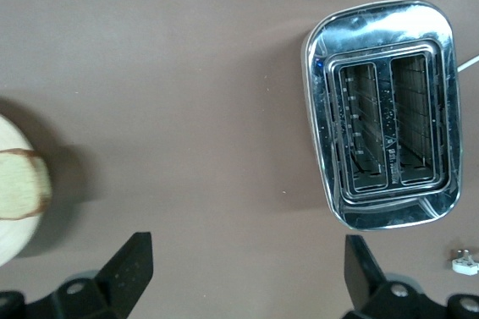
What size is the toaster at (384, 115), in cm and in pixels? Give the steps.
Physical size ≈ 24.3 cm
Edge pixels: (372, 4), (397, 226)
Apparent size = √((397 − 372)² + (226 − 4)²) = 223 px
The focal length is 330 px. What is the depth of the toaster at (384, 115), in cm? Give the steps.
Depth = focal length × physical size ÷ apparent size = 330 × 24.3 ÷ 223 = 36.0 cm
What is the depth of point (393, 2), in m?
0.326
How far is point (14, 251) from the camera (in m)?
0.570
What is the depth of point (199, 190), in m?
0.564
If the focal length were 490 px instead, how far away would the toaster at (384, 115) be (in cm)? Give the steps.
Depth = focal length × physical size ÷ apparent size = 490 × 24.3 ÷ 223 = 53.4 cm
